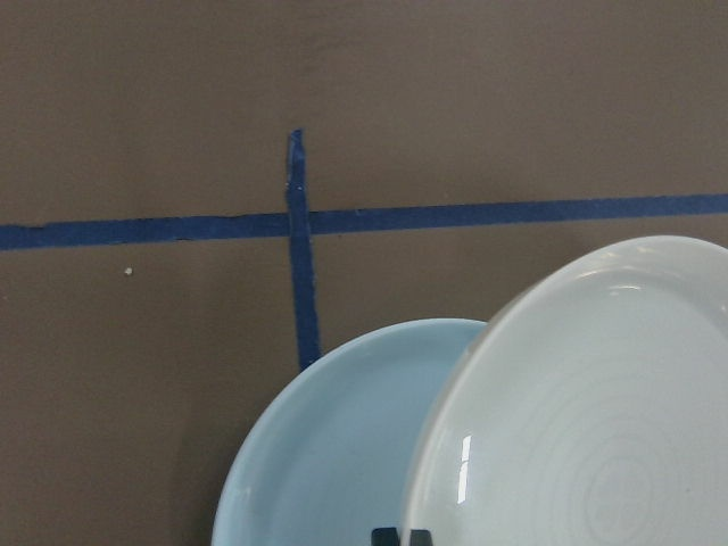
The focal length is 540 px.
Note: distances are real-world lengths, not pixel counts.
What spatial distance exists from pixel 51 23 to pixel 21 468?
0.172 metres

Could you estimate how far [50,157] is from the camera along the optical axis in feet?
0.680

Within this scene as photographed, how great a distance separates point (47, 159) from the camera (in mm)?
207

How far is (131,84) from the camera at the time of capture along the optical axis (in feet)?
0.699

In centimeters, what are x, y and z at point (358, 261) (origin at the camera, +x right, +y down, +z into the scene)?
(-0.2, -1.0, 23.2)

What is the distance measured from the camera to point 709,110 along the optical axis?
0.269 metres

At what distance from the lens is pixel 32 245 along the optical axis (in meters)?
0.206

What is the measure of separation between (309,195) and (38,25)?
0.122m

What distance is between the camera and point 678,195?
26.5cm

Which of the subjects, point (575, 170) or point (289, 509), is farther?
point (575, 170)

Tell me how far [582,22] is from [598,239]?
0.340ft

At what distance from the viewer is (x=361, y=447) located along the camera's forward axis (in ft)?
0.727

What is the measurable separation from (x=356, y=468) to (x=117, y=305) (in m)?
0.117

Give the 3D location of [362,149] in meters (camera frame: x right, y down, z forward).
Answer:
(-0.001, -0.058, 0.232)

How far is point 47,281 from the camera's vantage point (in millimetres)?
207

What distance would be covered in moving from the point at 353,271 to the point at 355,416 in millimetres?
61

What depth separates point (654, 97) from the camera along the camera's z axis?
26.2 centimetres

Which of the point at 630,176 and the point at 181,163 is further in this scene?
the point at 630,176

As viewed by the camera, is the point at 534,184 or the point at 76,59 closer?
the point at 76,59

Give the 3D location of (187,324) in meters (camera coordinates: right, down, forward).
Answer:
(-0.072, 0.017, 0.217)

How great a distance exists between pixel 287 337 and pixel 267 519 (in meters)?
0.072
